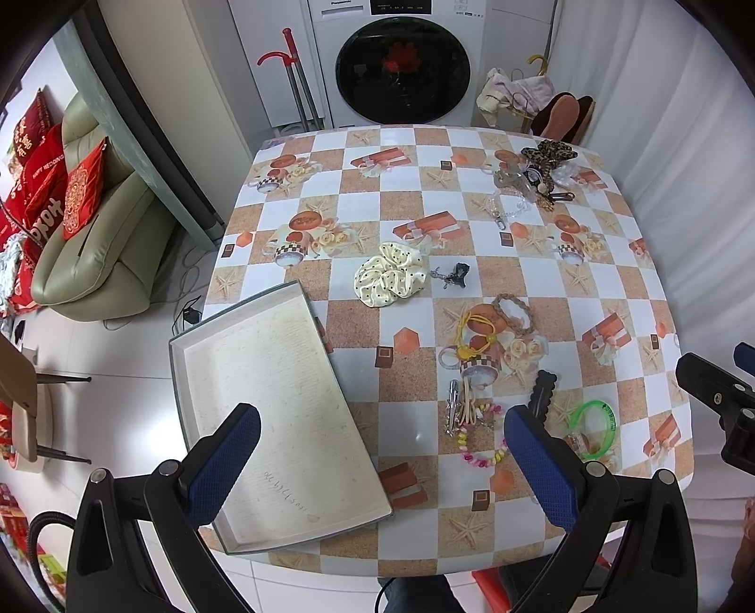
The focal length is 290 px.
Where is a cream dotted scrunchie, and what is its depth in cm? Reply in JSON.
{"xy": [391, 275], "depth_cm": 35.8}
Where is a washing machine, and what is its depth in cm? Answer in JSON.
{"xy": [413, 77], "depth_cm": 77.8}
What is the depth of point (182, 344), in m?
0.345
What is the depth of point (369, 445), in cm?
30.6
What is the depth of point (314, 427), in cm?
31.2
